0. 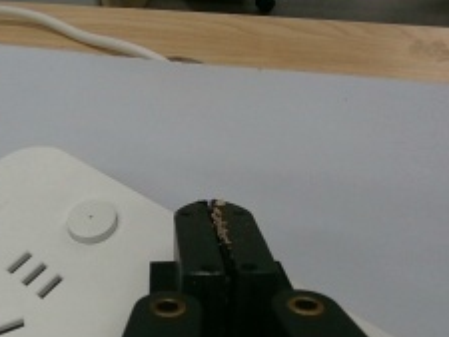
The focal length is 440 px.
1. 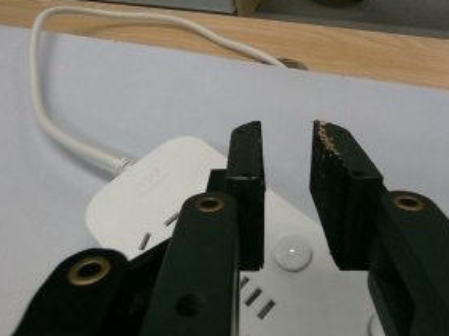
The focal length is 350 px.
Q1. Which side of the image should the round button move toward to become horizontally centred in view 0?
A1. right

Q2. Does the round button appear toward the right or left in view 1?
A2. right

